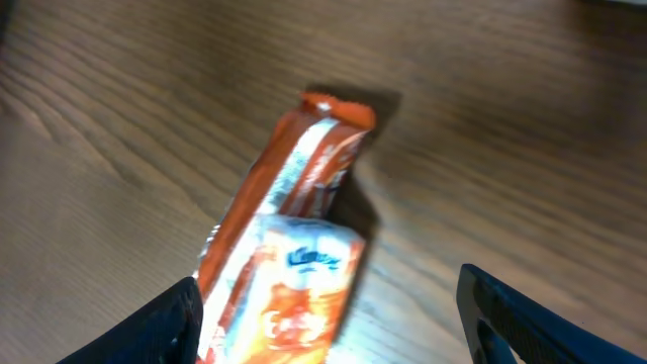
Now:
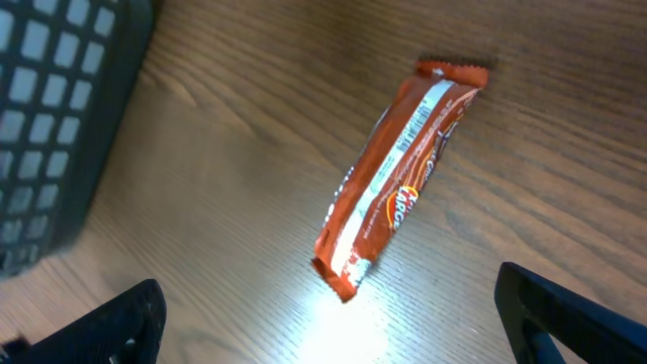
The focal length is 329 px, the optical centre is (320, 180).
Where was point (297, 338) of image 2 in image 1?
out of view
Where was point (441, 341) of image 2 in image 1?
out of view
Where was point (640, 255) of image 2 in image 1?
hidden
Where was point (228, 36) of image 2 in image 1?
[87, 54]
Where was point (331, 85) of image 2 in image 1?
[203, 116]
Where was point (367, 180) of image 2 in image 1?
[232, 243]
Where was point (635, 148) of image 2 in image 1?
[537, 198]
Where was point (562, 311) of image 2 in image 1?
on the gripper
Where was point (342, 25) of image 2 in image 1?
[215, 45]
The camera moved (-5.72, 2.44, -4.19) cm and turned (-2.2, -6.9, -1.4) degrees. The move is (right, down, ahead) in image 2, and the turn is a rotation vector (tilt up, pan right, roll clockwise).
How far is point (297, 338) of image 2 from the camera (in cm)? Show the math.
Same point in image 1: out of view, so can't triangulate
Depth ≈ 27.2 cm
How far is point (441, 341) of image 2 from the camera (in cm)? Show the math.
Same point in image 1: out of view, so can't triangulate
Depth ≈ 22.7 cm
